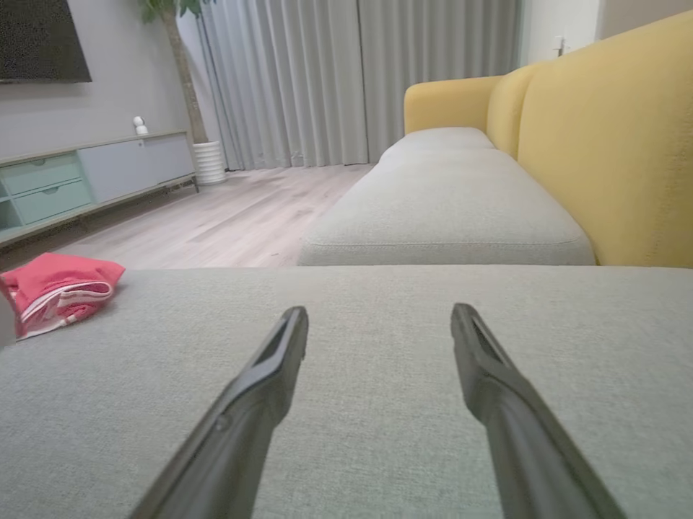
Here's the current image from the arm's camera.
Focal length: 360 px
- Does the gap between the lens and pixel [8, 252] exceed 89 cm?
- Yes
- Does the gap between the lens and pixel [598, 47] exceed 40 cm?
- Yes
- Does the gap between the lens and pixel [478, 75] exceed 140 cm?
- Yes
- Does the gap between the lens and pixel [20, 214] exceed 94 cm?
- Yes
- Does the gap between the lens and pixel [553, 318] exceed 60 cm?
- No
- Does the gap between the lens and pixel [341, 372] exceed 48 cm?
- No
